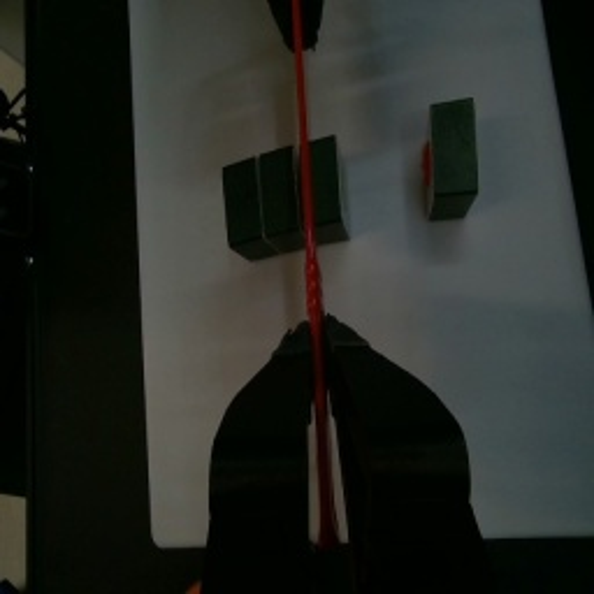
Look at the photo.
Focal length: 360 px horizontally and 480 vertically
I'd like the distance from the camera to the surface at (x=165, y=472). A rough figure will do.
approximately 24 centimetres

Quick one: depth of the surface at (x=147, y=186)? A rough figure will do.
approximately 27 centimetres

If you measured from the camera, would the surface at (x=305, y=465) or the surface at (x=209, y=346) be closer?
the surface at (x=305, y=465)

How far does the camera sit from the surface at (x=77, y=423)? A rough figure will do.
approximately 26 centimetres

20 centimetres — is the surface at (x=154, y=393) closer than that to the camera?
nope

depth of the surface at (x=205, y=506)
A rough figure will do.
approximately 23 centimetres

